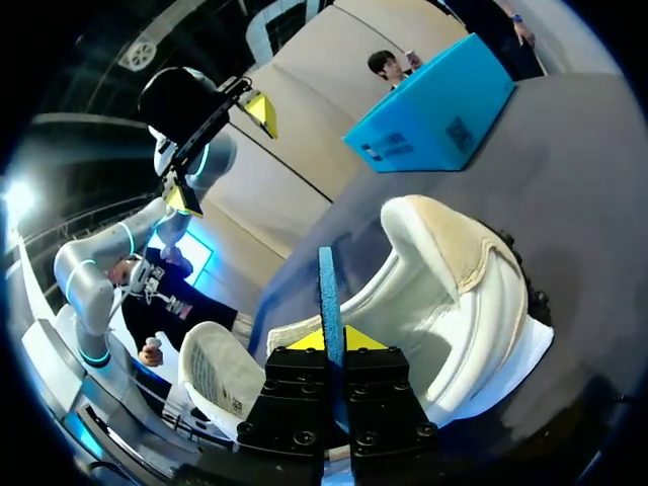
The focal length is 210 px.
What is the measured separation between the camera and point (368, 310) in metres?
0.125

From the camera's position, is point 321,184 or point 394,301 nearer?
point 394,301

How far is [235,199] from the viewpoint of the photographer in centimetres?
164.4

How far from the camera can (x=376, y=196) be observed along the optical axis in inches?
18.88

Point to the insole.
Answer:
(328,290)

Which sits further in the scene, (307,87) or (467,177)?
(307,87)

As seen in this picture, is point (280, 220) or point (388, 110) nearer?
point (388, 110)

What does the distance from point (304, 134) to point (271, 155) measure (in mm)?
296

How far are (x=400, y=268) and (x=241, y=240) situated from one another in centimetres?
199.4

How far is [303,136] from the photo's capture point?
143.2cm

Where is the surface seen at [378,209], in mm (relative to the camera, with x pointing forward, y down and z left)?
(427, -82, -81)

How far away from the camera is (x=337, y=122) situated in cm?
148.8

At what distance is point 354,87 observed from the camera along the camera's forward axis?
1.359 metres

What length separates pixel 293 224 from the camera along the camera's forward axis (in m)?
1.733

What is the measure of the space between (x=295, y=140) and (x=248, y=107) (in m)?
1.486

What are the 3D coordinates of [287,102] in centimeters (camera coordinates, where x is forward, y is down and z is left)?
(134.4, -114.0, 40.1)

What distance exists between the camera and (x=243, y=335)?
903 mm

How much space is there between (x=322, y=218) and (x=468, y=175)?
2.002ft
